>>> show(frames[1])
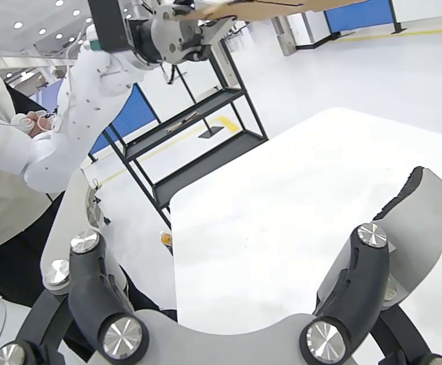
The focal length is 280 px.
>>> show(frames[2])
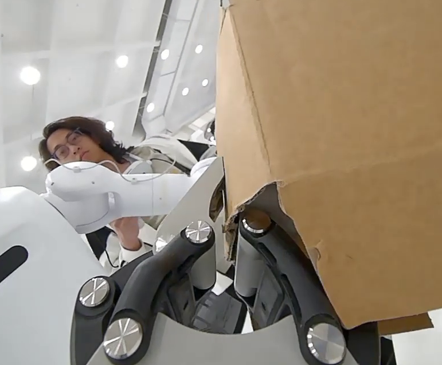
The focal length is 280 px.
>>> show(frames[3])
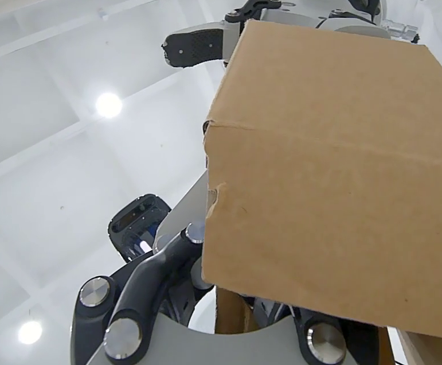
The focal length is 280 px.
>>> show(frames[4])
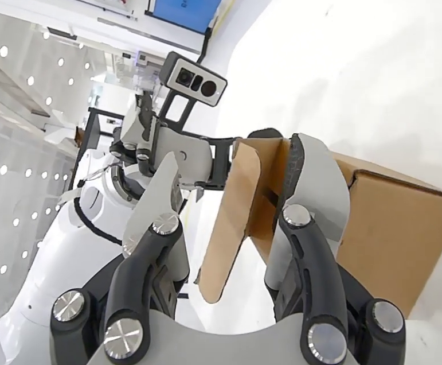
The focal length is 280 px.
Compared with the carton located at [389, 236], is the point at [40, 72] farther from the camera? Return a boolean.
True
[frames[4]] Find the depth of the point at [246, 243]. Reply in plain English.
Depth: 39.7 centimeters.
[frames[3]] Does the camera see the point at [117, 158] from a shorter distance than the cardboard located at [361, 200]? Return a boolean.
False
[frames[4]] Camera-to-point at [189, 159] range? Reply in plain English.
It's 24.1 centimeters away.
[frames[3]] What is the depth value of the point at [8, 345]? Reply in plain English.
Roughly 328.0 centimeters from the viewpoint.
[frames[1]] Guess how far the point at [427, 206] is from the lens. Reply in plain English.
It's about 8.9 centimeters away.
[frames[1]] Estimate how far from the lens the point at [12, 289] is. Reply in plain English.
It's about 77.6 centimeters away.
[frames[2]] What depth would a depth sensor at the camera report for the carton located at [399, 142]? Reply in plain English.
That's 6.8 centimeters.
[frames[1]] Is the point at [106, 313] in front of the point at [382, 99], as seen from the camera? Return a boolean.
True
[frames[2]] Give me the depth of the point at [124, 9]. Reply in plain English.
351.1 centimeters, roughly.
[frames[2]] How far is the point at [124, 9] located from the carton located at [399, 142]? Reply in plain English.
Somewhere around 433.5 centimeters.
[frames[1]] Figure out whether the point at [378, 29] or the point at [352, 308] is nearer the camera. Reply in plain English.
The point at [352, 308] is closer to the camera.
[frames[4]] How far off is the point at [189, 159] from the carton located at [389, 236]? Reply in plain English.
Roughly 16.1 centimeters.
